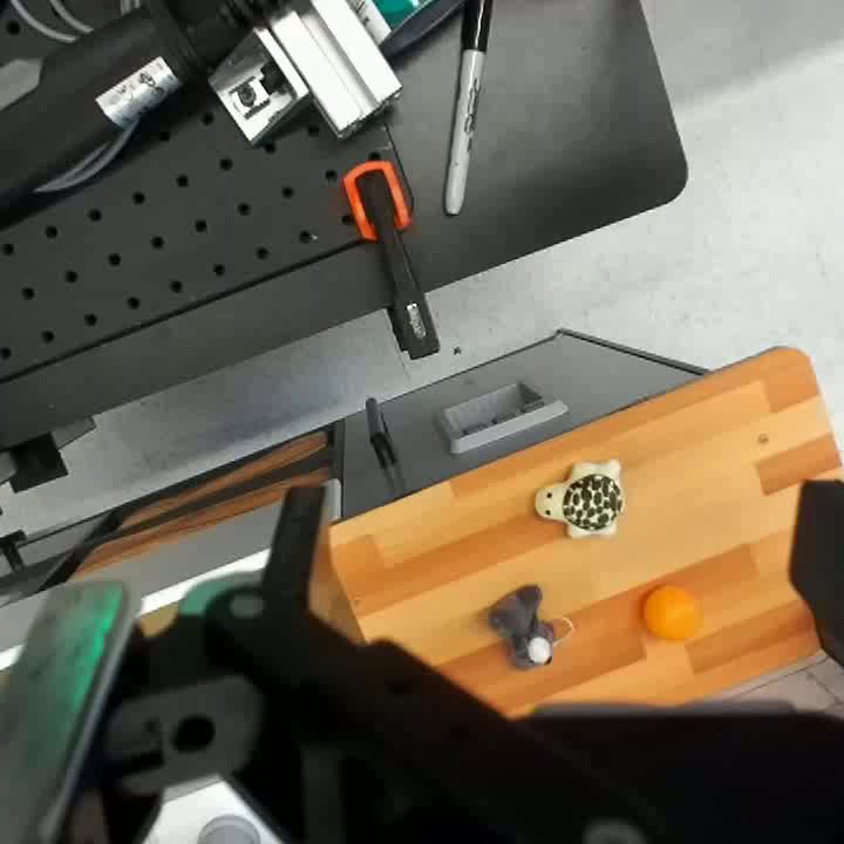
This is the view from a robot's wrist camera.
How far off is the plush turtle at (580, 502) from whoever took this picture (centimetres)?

65.9 centimetres

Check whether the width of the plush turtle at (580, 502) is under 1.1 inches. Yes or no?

no

